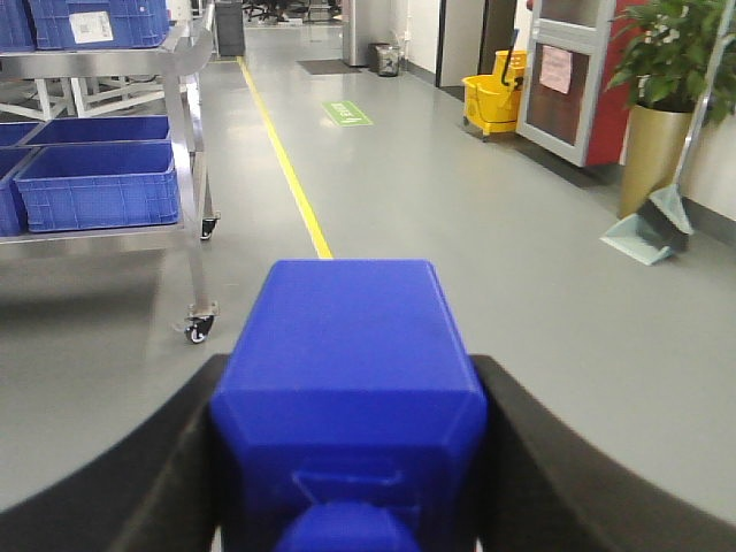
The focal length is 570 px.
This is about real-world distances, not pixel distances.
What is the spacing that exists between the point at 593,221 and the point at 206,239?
1.755m

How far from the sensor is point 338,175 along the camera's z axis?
312.1cm

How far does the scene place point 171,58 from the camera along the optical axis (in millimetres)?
1394

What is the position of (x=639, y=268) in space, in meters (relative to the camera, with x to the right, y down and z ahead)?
(1.125, 0.066, 2.260)

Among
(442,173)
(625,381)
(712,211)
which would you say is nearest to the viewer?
(625,381)

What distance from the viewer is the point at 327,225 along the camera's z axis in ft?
8.379

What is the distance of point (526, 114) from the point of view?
341.8cm

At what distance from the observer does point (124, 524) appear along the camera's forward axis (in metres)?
0.064

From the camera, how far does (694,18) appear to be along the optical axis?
220.3 cm

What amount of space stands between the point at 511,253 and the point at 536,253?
105 millimetres

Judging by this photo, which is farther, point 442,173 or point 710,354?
point 442,173

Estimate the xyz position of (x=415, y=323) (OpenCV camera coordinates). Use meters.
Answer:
(0.012, 0.014, 0.109)

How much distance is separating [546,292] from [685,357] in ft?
1.582

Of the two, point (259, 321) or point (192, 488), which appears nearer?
point (192, 488)

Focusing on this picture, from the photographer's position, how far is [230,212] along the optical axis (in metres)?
2.661

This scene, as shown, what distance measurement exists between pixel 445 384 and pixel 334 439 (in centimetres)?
2.0

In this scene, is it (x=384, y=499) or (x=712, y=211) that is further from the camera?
(x=712, y=211)

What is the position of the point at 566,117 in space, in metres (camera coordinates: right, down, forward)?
(1.127, -0.715, 3.048)

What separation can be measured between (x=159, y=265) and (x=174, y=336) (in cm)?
49.2

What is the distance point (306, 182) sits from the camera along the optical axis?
302.0 centimetres

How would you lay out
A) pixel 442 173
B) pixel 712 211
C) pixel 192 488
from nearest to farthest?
pixel 192 488 → pixel 712 211 → pixel 442 173

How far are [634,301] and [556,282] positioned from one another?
270 mm

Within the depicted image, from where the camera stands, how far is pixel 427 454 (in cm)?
8.7
